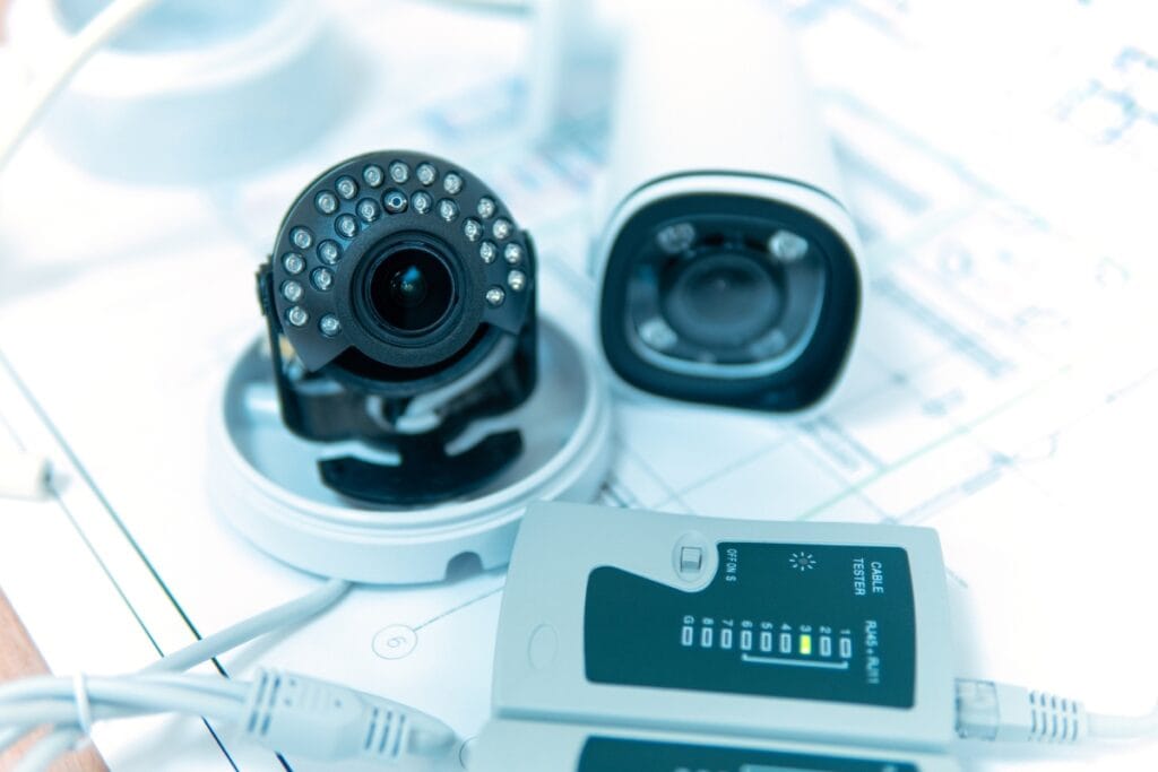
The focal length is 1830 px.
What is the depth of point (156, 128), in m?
0.56
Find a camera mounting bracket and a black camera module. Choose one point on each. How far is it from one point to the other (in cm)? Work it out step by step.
Camera mounting bracket: pixel (404, 532), depth: about 45.3 cm
Black camera module: pixel (400, 326), depth: about 44.3 cm
Gap in the image plane: about 5.1 cm
Depth gap = 45.3 - 44.3 = 1.0 cm
Distance = sqrt(gap in the image plane^2 + depth gap^2) = sqrt(5.1^2 + 1.0^2) = 5.2 cm
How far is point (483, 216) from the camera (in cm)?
44.1
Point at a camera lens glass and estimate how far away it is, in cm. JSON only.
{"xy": [723, 295], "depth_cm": 50.1}
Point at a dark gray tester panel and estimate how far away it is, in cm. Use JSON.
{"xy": [762, 629], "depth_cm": 42.0}
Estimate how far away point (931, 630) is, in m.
0.42
